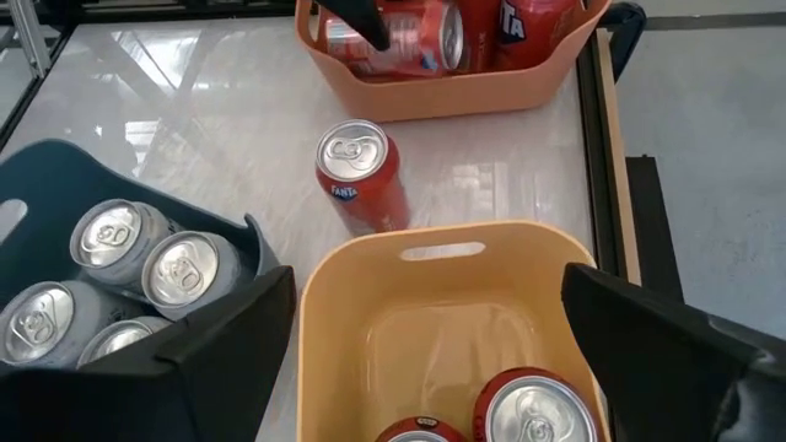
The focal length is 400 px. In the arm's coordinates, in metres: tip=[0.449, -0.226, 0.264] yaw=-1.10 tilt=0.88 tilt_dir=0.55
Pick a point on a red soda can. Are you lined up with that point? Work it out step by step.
Red soda can: pixel (424, 53)
Going straight down, the gripper lands at: (434, 393)
Offset right in the picture ~ 0.005 m (measured in the arm's xy plane; from this camera angle, the point appears left of the landing spot)
Offset up in the picture ~ 0.272 m
Picture right, in the arm's axes = (cos(yaw), sin(yaw)) = (cos(-1.10), sin(-1.10)) = (0.454, -0.891)
Picture up, in the arm's axes = (-sin(yaw), cos(yaw)) = (0.891, 0.454)
Move = offset right * picture right + offset up * picture up = 0.005 * (0.454, -0.891) + 0.272 * (0.891, 0.454) = (0.245, 0.119) m
Target = tip + move = (0.449, -0.226) + (0.245, 0.119) = (0.694, -0.107) m
Distance to move = sqrt(0.245**2 + 0.119**2) = 0.272 m
Lined up (within 0.02 m)? 0.272 >= 0.02, so no
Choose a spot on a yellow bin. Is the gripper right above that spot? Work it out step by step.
Yellow bin: pixel (421, 323)
Going straight down, the gripper lands at: (434, 393)
Offset right in the picture ~ -0.009 m
Offset up in the picture ~ 0.058 m
Picture right, in the arm's axes = (cos(yaw), sin(yaw)) = (cos(-1.10), sin(-1.10)) = (0.454, -0.891)
Picture up, in the arm's axes = (-sin(yaw), cos(yaw)) = (0.891, 0.454)
Move = offset right * picture right + offset up * picture up = -0.009 * (0.454, -0.891) + 0.058 * (0.891, 0.454) = (0.048, 0.034) m
Target = tip + move = (0.449, -0.226) + (0.048, 0.034) = (0.497, -0.192) m
Distance to move = sqrt(0.048**2 + 0.034**2) = 0.059 m
Lined up (within 0.02 m)? 0.059 >= 0.02, so no
